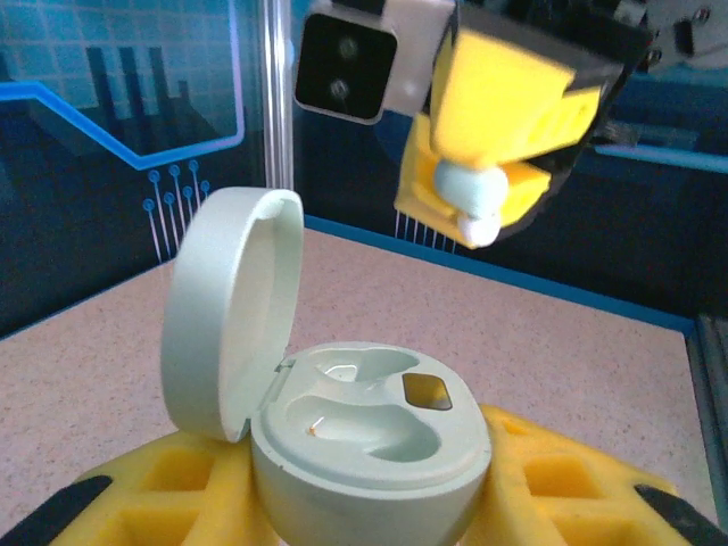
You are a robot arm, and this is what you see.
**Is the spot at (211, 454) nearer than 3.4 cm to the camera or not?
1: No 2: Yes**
1

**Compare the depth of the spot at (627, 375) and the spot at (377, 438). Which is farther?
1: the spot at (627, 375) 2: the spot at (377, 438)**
1

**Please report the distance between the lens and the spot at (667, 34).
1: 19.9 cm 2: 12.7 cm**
1

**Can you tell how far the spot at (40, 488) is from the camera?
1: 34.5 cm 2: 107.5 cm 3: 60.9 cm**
1

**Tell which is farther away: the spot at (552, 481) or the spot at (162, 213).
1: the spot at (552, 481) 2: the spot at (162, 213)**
2

